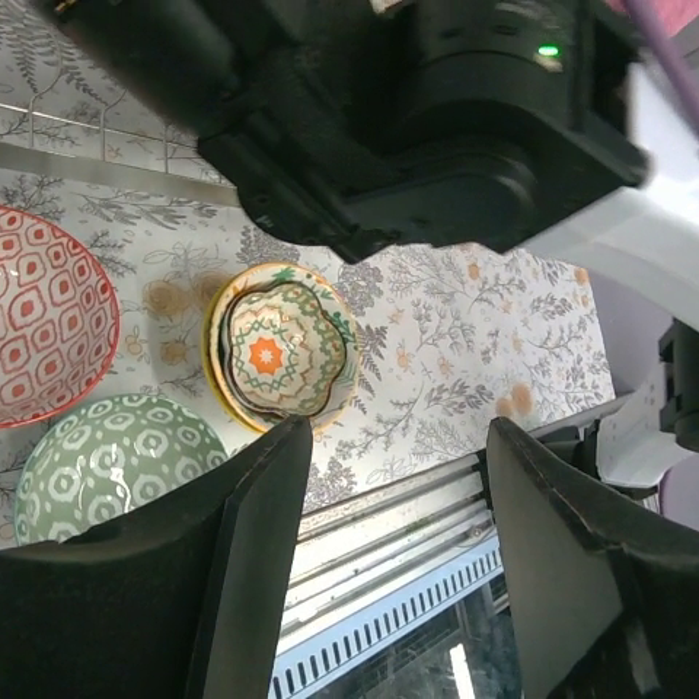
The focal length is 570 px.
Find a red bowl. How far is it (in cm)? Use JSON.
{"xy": [31, 309], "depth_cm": 33.3}
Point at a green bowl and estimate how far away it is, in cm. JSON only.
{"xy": [121, 450], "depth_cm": 33.0}
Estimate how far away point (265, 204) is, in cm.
20.4
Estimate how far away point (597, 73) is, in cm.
18.0
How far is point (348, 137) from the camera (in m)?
0.167
